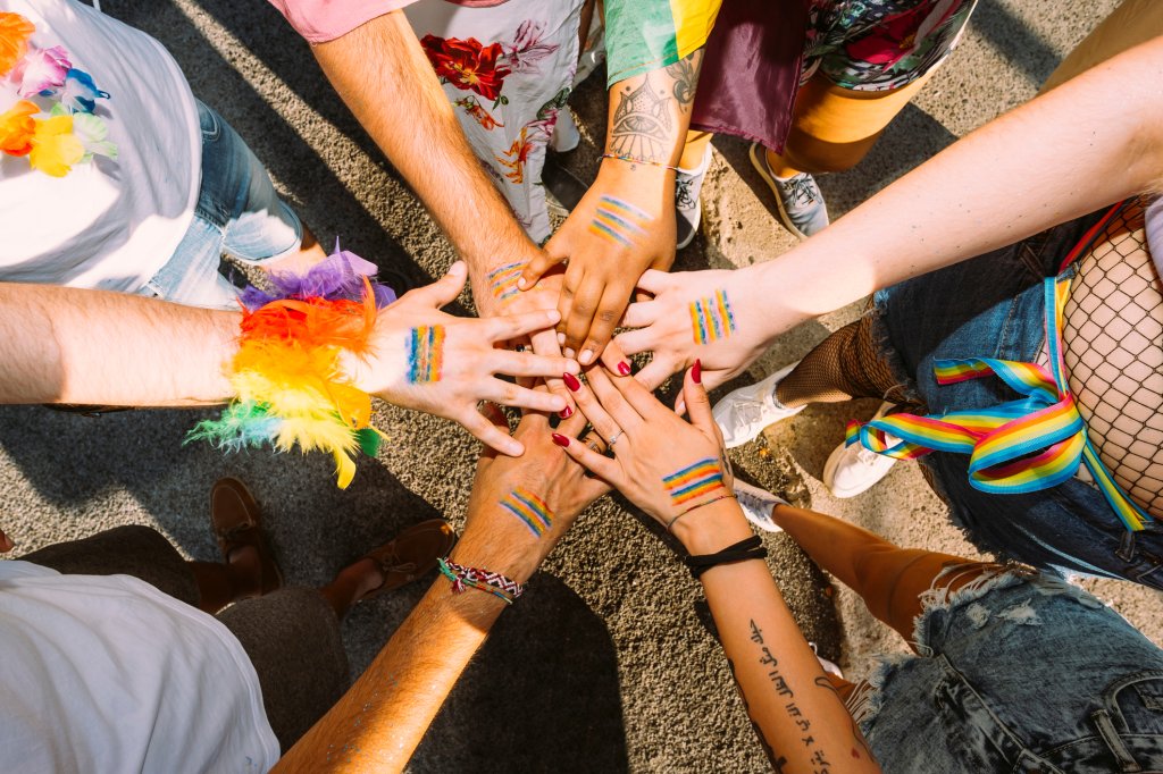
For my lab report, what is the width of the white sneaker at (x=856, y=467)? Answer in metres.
0.083 metres
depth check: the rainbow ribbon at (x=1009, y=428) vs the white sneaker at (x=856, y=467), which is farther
The white sneaker
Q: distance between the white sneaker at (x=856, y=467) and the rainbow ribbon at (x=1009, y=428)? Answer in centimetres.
45.6 centimetres
